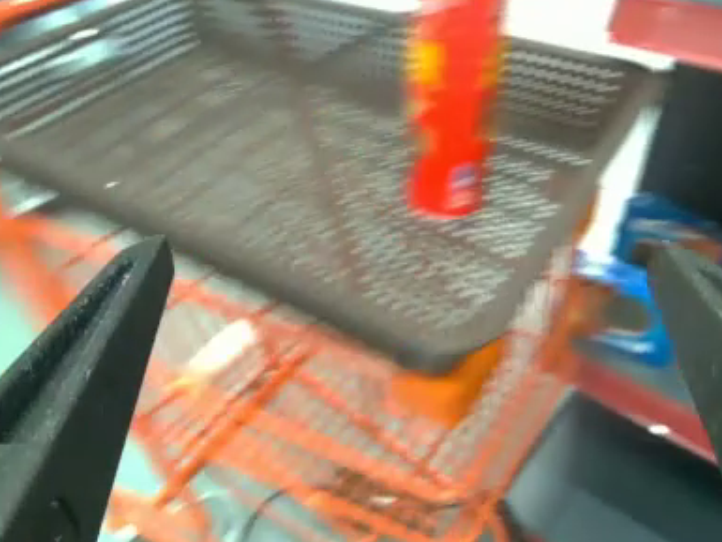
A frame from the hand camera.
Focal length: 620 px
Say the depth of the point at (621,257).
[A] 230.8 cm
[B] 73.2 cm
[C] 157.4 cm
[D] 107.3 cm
B
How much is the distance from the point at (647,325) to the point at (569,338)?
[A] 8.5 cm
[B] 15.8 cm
A
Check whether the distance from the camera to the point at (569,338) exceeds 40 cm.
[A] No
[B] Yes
B
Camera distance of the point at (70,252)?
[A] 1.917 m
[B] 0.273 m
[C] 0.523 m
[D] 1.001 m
C
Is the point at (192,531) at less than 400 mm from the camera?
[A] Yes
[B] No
B
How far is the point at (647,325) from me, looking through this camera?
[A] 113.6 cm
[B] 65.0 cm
B
